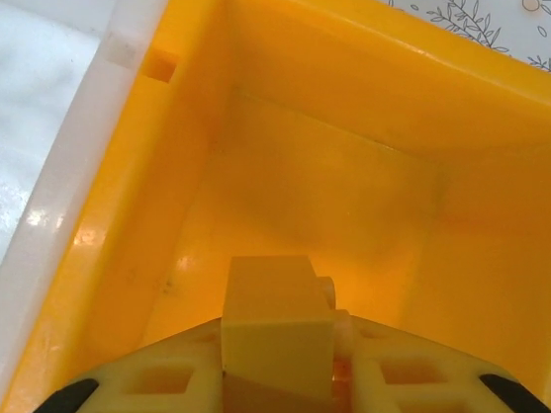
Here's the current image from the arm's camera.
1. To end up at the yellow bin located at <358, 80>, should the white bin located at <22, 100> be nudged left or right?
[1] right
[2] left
1
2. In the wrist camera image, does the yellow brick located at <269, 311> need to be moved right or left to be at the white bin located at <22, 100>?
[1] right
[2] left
2
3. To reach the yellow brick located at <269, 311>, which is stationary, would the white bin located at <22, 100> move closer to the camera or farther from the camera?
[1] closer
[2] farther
1
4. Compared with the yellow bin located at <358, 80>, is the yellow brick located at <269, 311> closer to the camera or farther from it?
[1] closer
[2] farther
1
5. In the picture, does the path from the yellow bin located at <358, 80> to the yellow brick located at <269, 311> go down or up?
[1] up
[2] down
2
